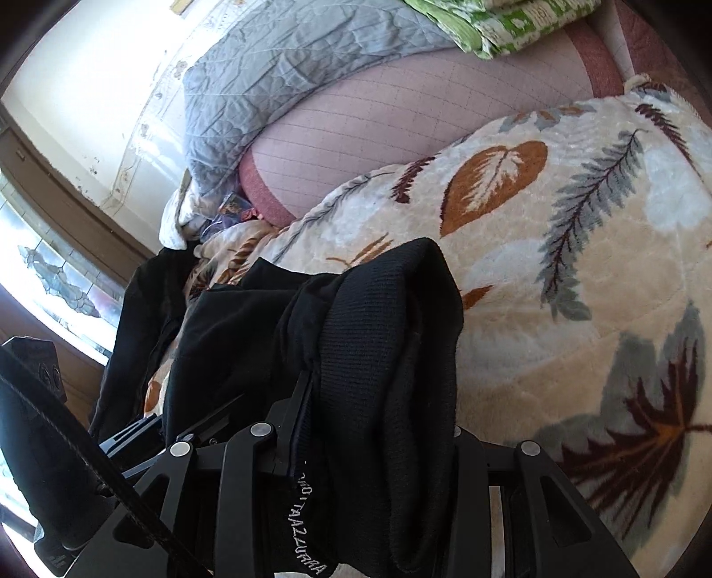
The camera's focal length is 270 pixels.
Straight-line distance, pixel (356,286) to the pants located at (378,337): 0.9 inches.
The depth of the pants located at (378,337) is 3.6 inches.
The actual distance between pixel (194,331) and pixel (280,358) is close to 2.6 inches.
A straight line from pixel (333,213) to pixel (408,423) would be 14.6 inches long.
